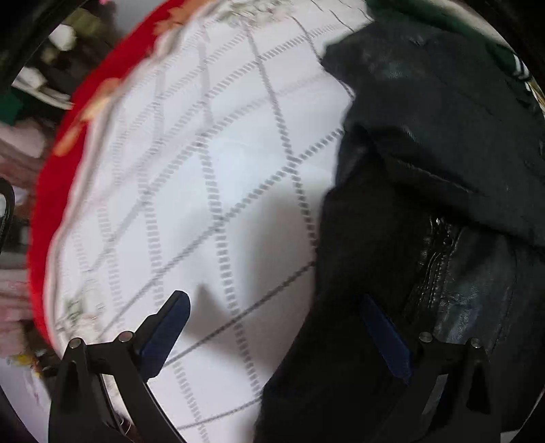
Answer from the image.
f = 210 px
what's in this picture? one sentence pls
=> A black garment with a zipper lies on a white cloth with a dotted grid pattern, with the gripper's two dark fingers reaching in from the bottom.
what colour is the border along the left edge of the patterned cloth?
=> red
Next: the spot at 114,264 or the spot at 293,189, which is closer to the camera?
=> The spot at 293,189
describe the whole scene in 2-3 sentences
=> A dark, slightly shiny garment, partly folded over itself, takes up the right side of the view on a white cloth patterned with dotted lines. The cloth has a red edge on the left, and past it is a blurry, cluttered background. Two black gripper fingers stick up from the bottom of the frame.
